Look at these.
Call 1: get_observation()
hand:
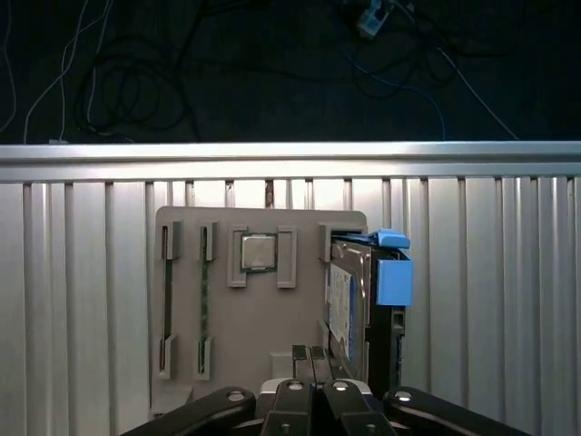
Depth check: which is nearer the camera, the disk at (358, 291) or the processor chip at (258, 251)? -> The disk.
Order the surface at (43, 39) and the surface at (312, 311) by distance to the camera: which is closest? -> The surface at (312, 311).
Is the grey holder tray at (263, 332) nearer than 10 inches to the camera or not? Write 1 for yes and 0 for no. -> 0
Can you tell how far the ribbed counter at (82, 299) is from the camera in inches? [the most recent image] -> 13.9 inches.
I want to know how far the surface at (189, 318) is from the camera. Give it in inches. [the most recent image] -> 13.8 inches.
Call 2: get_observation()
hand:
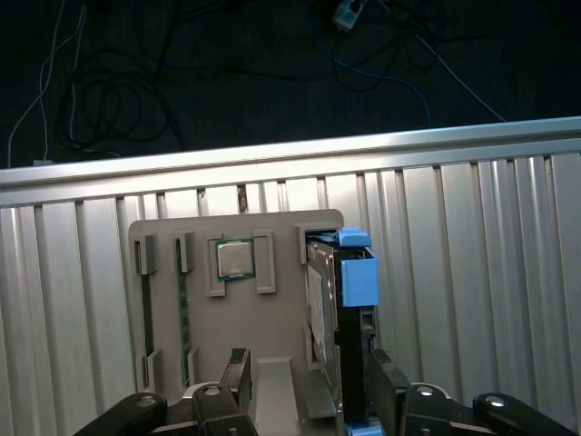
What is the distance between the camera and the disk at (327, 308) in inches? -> 8.9 inches.
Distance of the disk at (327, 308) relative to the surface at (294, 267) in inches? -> 4.9 inches.
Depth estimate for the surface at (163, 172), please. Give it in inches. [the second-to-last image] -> 14.2 inches.
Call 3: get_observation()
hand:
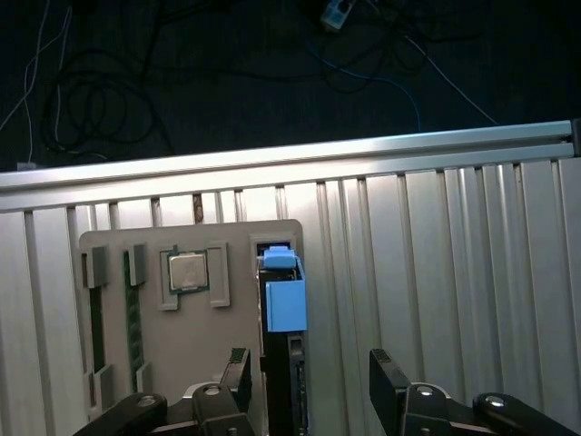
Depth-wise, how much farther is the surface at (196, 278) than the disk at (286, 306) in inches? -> 5.6 inches.
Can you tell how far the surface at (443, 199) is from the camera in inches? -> 14.0 inches.
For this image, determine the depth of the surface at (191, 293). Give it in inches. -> 13.2 inches.
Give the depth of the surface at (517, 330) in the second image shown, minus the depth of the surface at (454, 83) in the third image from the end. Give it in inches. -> -33.9 inches.
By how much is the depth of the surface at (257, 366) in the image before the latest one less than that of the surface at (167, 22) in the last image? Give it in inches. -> 32.5 inches.
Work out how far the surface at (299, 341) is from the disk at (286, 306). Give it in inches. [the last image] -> 0.9 inches.
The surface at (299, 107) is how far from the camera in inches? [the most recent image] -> 46.8 inches.
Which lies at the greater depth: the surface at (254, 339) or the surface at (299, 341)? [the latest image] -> The surface at (254, 339).
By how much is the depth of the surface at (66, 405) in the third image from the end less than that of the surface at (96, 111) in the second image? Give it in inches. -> 32.6 inches.
